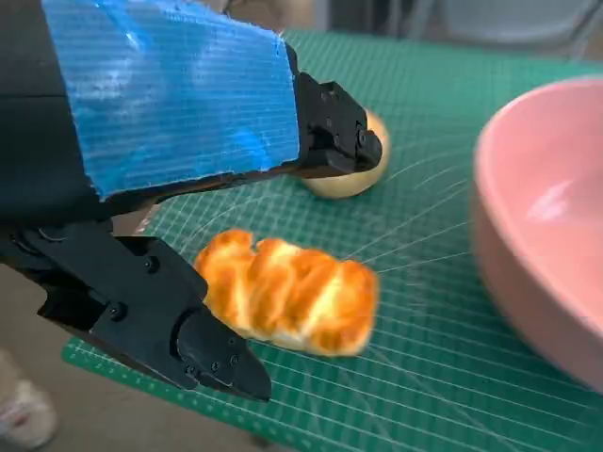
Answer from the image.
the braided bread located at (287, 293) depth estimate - 19.5 cm.
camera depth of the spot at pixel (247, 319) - 19.9 cm.
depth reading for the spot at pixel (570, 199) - 24.8 cm.
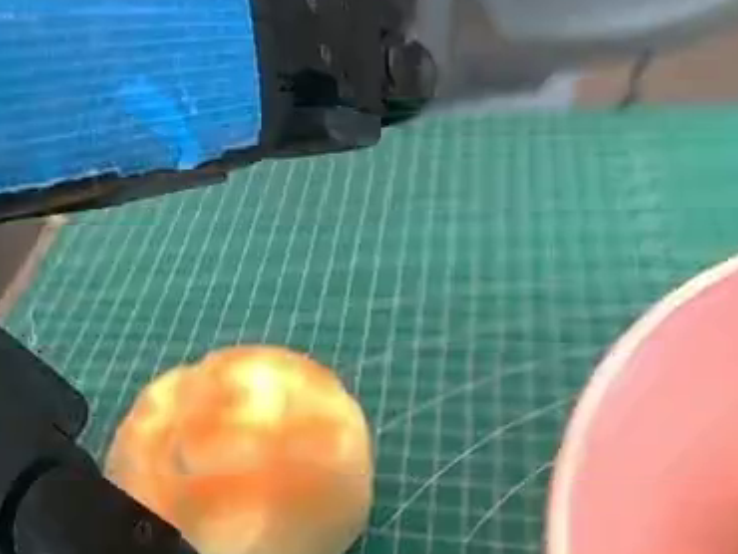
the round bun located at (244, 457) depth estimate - 20.7 cm.
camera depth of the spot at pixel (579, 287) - 30.8 cm.
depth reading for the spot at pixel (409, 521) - 24.1 cm.
